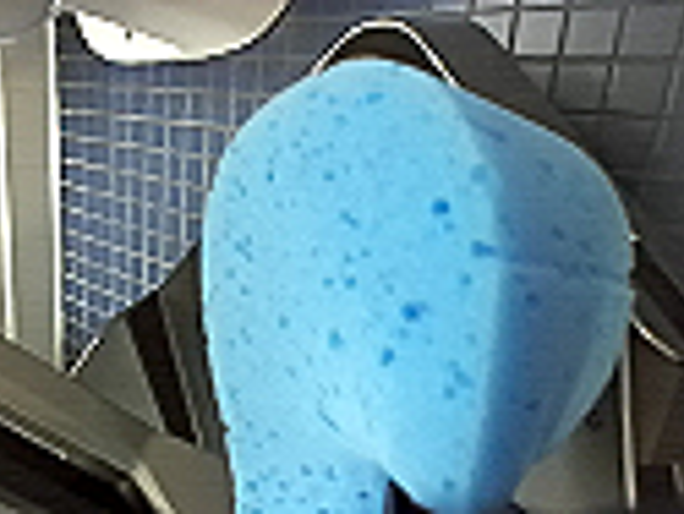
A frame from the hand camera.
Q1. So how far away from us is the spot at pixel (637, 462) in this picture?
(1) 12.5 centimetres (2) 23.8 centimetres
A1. (2)

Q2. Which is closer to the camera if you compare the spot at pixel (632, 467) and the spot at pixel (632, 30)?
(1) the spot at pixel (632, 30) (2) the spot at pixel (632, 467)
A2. (2)

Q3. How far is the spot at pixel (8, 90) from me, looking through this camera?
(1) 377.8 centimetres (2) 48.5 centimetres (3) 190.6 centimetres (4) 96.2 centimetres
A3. (4)

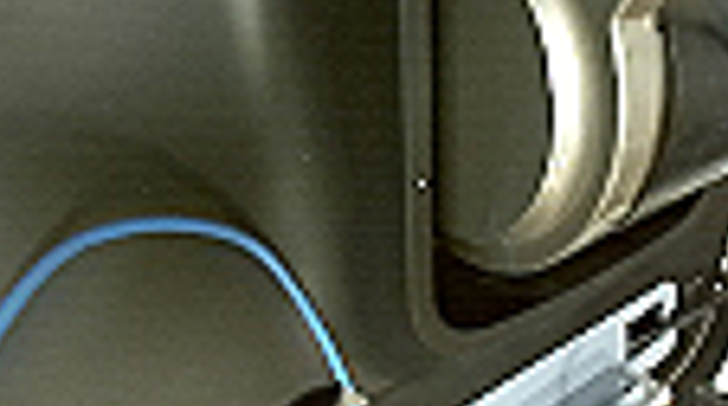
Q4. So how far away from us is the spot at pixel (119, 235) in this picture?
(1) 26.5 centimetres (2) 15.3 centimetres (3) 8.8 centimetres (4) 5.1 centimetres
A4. (2)

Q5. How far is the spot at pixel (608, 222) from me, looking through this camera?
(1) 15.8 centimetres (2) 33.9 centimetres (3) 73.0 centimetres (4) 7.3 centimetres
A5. (1)

